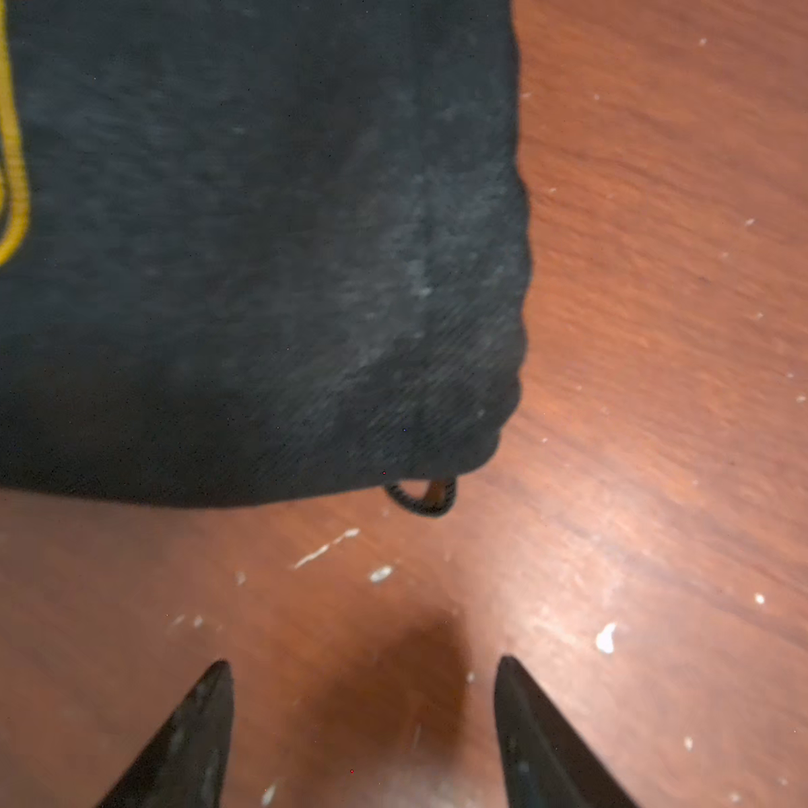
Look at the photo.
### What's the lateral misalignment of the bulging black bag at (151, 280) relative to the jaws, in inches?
Should be 2.1 inches to the left.

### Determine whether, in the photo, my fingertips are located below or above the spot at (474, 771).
The fingertips appear above the spot at (474, 771) in the photo.

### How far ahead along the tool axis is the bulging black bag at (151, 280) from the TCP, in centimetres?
Roughly 5.1 centimetres.

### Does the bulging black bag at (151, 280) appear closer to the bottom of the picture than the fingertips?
No.

